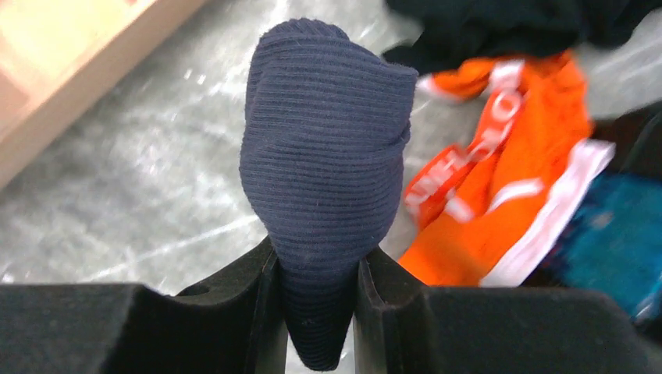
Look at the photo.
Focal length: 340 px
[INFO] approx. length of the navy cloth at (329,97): 10 centimetres.
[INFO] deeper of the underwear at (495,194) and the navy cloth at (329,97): The underwear.
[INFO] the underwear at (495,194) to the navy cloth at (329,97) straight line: 18 centimetres.
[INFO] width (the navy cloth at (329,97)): 4 centimetres.
